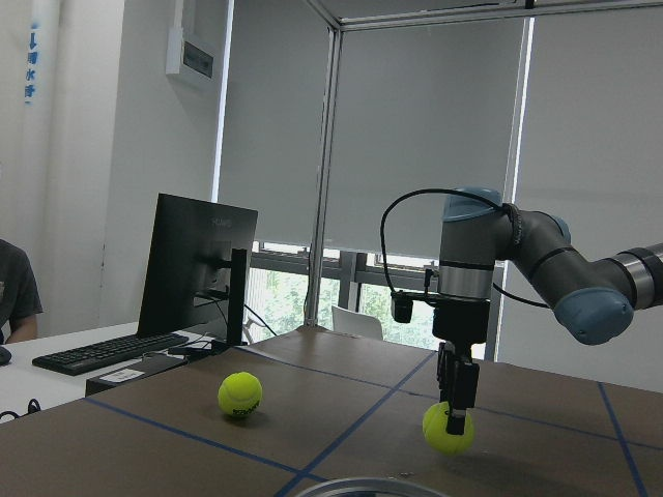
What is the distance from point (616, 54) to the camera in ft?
7.196

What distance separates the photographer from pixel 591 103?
222.8 cm

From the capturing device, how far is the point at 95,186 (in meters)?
2.278

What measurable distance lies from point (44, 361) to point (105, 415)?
1.990 ft

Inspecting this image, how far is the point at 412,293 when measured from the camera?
663 millimetres

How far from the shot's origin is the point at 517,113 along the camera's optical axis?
241.7 centimetres

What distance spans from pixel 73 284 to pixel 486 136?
2.189 m

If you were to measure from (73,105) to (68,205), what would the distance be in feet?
1.602

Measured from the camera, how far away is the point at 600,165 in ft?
7.229

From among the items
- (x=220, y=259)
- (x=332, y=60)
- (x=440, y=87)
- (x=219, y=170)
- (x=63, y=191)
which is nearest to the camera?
(x=220, y=259)

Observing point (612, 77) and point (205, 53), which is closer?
point (612, 77)

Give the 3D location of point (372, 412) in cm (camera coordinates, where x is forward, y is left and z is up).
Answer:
(82.2, -7.0, -27.8)

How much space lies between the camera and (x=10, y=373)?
1.108 m

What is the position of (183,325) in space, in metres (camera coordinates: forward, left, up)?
(1.171, 0.360, -0.183)

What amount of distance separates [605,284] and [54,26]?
262.0 centimetres

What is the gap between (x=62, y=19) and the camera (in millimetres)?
2344

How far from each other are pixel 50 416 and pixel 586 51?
8.270ft

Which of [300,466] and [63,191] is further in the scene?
[63,191]

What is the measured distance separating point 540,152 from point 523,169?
106mm

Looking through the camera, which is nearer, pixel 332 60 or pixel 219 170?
pixel 332 60

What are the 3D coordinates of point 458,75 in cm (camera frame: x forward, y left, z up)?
(254.0, -66.9, 92.7)

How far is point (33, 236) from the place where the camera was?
7.683 ft

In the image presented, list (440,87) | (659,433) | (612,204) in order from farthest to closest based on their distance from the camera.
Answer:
(440,87)
(612,204)
(659,433)
